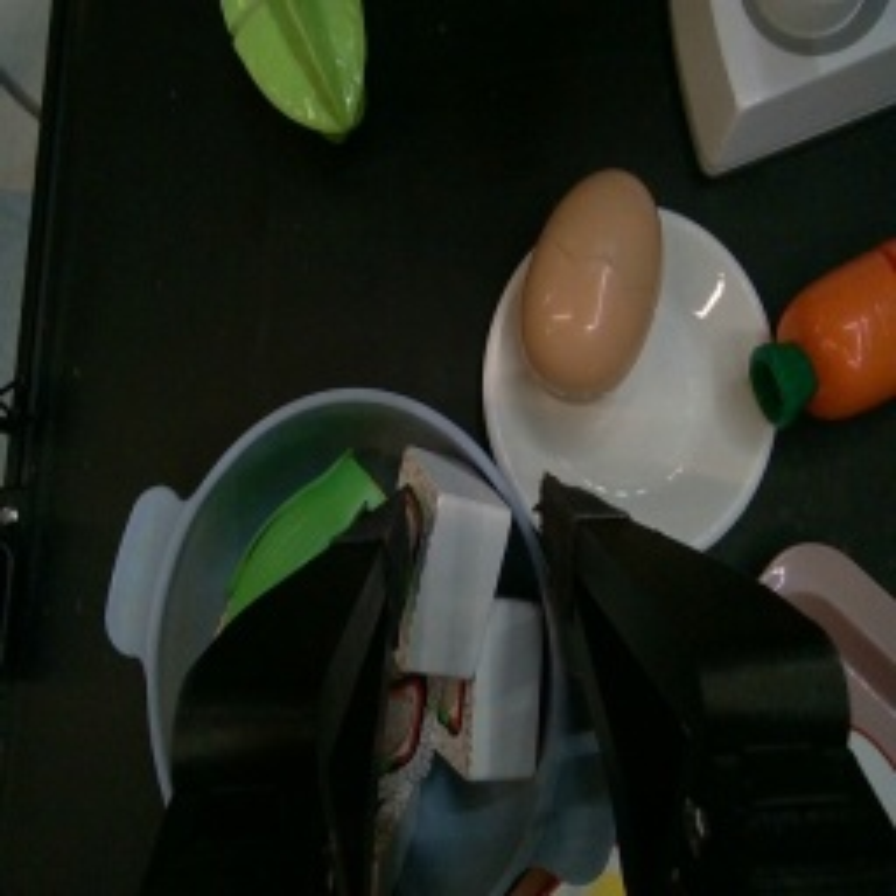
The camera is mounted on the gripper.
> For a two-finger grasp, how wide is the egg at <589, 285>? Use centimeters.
It measures about 3.9 cm.
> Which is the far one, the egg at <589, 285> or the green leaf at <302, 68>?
The farther one is the green leaf.
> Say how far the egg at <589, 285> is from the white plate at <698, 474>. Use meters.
Just about 0.064 m.
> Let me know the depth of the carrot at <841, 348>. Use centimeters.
Estimated at 16.1 cm.
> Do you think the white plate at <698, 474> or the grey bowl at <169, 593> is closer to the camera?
I'd say the grey bowl.
